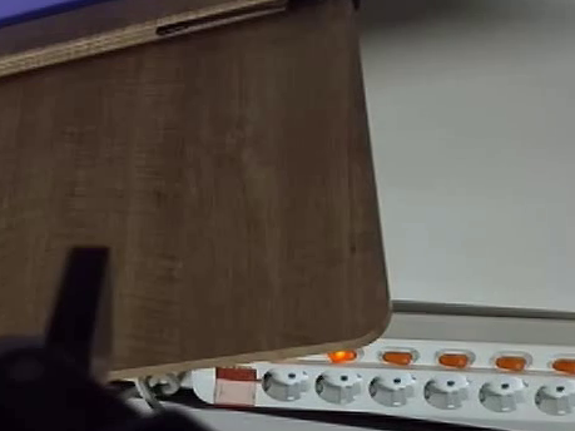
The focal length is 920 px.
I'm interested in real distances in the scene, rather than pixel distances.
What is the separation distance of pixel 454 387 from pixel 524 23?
0.316 metres

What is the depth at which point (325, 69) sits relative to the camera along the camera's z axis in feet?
1.769

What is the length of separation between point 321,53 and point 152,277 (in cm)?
17.0

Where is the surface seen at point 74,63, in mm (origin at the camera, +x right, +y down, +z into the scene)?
(-143, -102, 601)

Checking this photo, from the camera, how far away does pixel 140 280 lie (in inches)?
19.25

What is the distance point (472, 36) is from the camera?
62.7 centimetres

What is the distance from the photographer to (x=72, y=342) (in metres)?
0.125

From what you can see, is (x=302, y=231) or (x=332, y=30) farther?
(x=332, y=30)

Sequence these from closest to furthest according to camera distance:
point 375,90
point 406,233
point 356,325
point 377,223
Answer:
point 356,325 → point 377,223 → point 375,90 → point 406,233

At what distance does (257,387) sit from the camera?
0.746m

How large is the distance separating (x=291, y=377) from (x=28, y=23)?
1.131ft

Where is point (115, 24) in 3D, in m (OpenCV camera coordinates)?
(-0.112, -0.125, 0.587)

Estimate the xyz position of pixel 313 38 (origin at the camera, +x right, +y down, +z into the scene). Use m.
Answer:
(0.015, -0.107, 0.556)

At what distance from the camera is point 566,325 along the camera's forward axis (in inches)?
29.64

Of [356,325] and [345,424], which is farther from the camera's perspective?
[345,424]

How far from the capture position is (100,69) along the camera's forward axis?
0.590 m

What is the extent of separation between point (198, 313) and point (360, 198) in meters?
0.103

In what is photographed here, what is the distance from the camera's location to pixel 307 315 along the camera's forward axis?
45.2 cm

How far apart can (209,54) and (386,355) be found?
308mm

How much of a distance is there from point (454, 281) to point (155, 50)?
12.26 inches

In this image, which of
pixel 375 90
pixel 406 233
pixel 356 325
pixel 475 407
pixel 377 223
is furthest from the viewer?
pixel 475 407

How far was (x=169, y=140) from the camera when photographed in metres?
0.541

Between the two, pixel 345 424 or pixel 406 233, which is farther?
pixel 345 424
